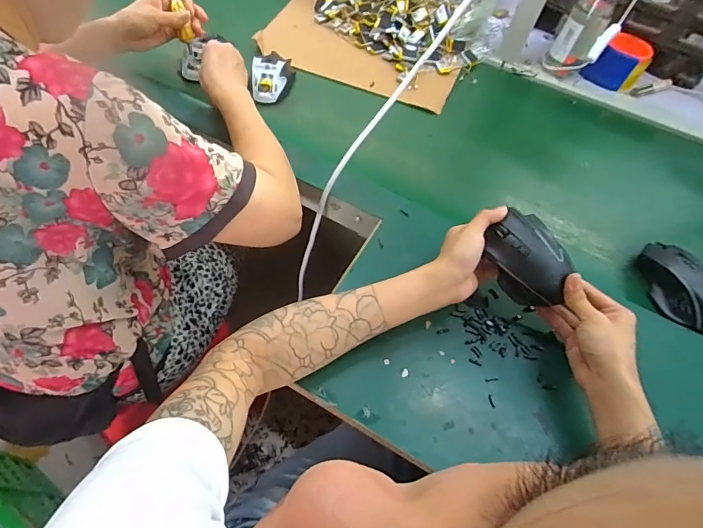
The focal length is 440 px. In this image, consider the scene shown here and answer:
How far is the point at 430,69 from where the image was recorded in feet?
2.643

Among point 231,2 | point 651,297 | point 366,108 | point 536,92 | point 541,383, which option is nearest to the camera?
point 541,383

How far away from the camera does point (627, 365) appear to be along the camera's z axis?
0.423 m

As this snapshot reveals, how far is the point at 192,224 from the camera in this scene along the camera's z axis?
43.3 centimetres

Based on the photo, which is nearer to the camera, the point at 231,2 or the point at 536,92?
the point at 536,92

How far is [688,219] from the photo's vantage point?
0.670 meters

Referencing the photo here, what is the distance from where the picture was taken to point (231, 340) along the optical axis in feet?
1.357

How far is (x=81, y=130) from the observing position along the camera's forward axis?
0.328 meters

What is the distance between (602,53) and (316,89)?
506mm

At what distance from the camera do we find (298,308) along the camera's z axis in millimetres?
436

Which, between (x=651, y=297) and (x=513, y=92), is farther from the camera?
(x=513, y=92)

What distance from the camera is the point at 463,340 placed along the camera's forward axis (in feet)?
1.635

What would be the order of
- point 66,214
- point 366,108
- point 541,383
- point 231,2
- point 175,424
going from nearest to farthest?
point 175,424, point 66,214, point 541,383, point 366,108, point 231,2

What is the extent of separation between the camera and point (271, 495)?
0.554 m

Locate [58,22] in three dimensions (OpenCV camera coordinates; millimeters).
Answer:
(-285, -234, 399)

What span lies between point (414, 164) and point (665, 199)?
0.372 metres

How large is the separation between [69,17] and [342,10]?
573 mm

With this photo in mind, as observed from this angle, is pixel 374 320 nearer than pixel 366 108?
Yes

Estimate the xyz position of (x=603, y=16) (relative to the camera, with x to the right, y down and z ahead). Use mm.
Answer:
(428, -423, 787)

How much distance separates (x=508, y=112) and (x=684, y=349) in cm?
45.9

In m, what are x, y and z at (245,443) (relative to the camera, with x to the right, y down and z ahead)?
(-0.271, 0.454, 1.083)

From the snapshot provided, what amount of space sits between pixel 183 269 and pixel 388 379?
390mm

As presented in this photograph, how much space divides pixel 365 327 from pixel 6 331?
357mm
